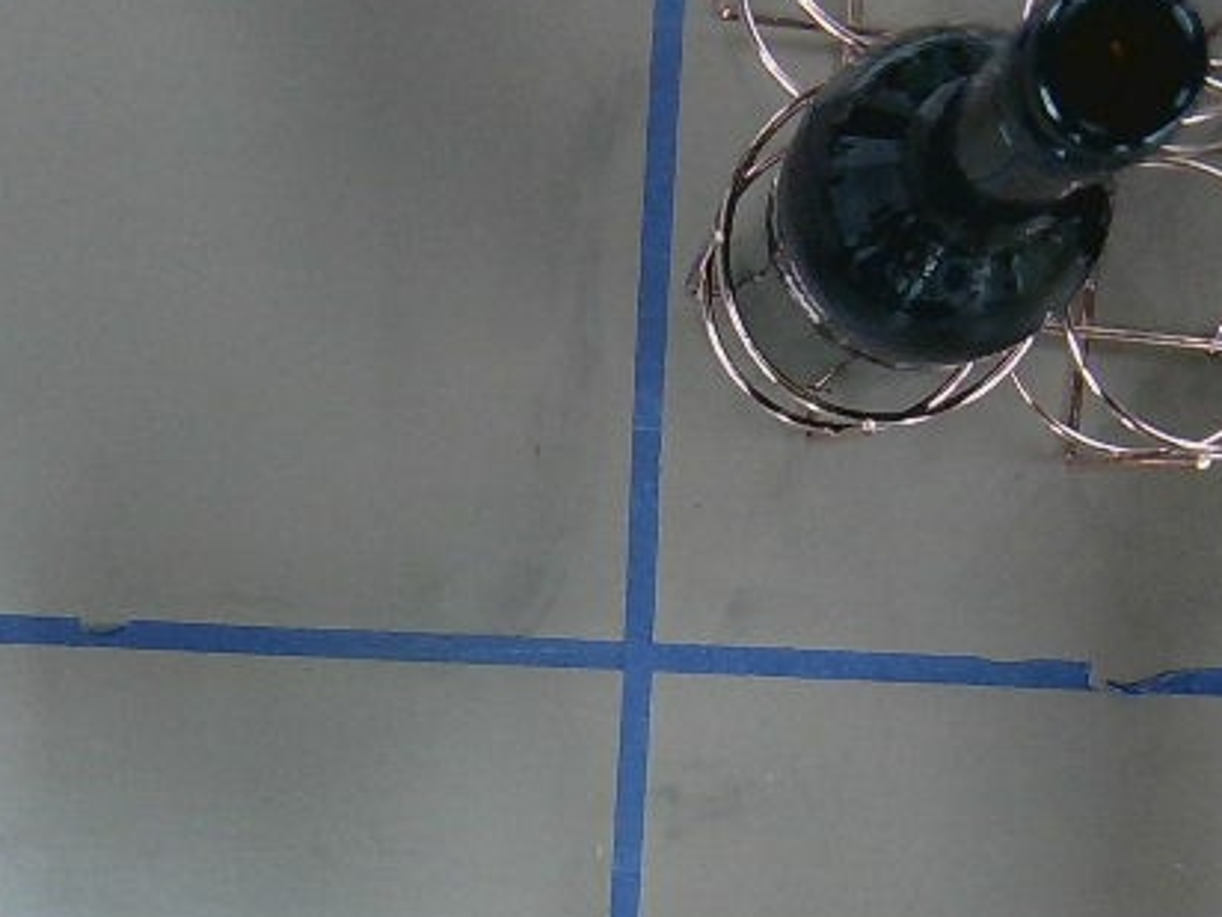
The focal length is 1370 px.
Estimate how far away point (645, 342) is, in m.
0.456
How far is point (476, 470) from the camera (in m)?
0.462
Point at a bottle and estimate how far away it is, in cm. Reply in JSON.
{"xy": [938, 197], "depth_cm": 26.9}
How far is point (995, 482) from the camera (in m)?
0.461
